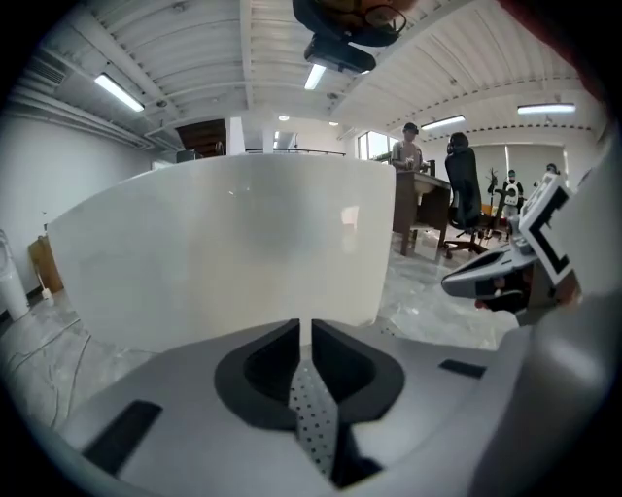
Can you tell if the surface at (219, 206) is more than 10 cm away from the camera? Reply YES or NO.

YES

